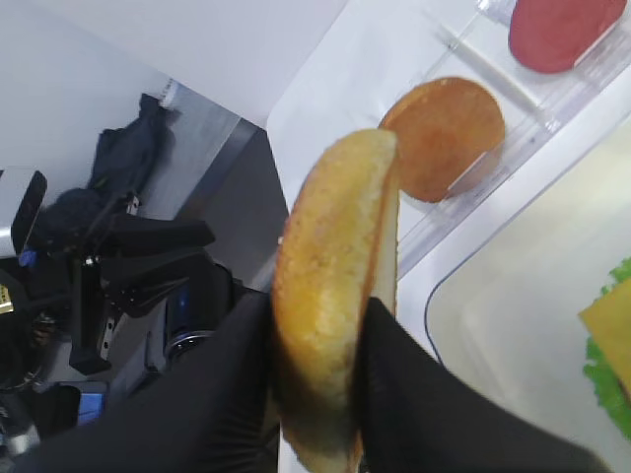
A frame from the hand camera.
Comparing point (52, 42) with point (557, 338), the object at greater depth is point (52, 42).
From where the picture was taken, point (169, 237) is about 37.4 centimetres away.
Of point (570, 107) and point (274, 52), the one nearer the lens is point (570, 107).
